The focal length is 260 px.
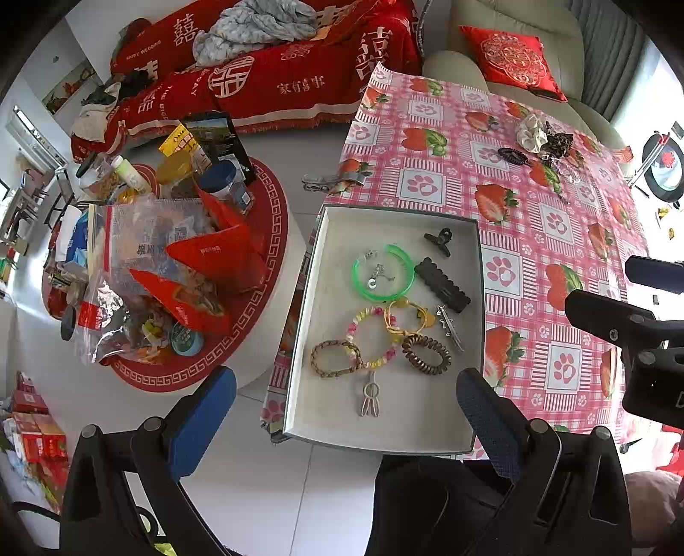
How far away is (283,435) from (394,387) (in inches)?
5.32

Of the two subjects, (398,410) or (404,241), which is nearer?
(398,410)

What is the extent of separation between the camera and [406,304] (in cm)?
31.1

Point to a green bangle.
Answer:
(383, 272)

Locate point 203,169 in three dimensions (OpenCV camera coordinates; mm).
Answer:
(-410, -358, 626)

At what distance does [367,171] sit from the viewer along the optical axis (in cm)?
40.2

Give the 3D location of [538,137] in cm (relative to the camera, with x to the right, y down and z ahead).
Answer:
(39.8, -32.0, 36.2)

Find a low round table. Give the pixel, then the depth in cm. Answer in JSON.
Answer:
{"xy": [278, 222], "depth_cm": 61.7}

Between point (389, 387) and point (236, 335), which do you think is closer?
point (389, 387)

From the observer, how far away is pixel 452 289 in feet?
1.022

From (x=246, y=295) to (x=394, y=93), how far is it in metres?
0.581

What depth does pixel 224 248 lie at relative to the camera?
0.417 m

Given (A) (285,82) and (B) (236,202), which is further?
(A) (285,82)

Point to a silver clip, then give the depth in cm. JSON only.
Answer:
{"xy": [449, 328], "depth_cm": 29.7}

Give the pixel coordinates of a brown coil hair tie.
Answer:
(426, 353)

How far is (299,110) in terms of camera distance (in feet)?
3.367

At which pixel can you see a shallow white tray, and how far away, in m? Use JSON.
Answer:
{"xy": [334, 239], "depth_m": 0.356}

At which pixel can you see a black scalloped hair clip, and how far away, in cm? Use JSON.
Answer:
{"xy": [442, 284], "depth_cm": 31.5}

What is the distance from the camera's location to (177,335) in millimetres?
509

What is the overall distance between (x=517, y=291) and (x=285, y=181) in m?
1.033

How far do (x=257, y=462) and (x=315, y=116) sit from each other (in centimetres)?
148.1

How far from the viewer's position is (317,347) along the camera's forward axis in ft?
0.989

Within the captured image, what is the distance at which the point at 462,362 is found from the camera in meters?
0.284
